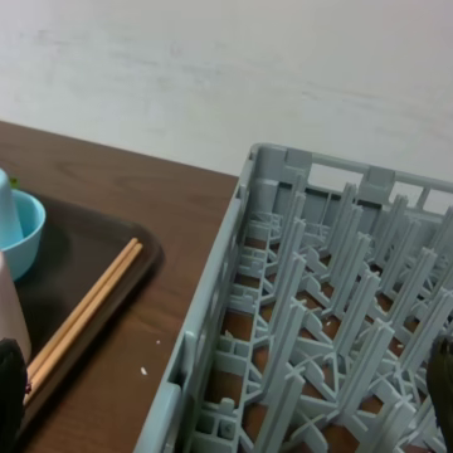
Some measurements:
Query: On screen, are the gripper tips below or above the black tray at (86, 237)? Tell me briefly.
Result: The gripper tips appear below the black tray at (86, 237) in the image.
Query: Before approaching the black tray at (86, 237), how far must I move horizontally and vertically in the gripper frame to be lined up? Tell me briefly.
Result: Move 0.136 m left and 0.113 m down.
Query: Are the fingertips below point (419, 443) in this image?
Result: No.
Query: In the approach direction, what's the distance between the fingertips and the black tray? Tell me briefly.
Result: Around 0.301 m forward.
